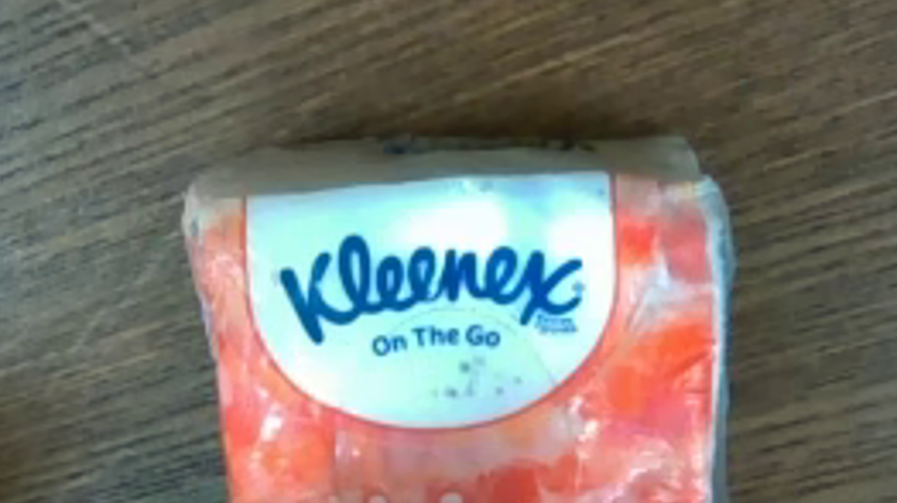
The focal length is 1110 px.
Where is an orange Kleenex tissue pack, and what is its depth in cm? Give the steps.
Pixel: (460, 295)
Edge pixels: (227, 470), (720, 470)
Apparent span = 720 − 227 = 493 px
True span ≈ 5.2 cm
Depth = focal length × true span ÷ apparent span = 1110 × 5.2 ÷ 493 = 11.7 cm
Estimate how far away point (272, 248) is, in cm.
11.1
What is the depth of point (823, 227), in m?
0.13
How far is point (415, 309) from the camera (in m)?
0.11
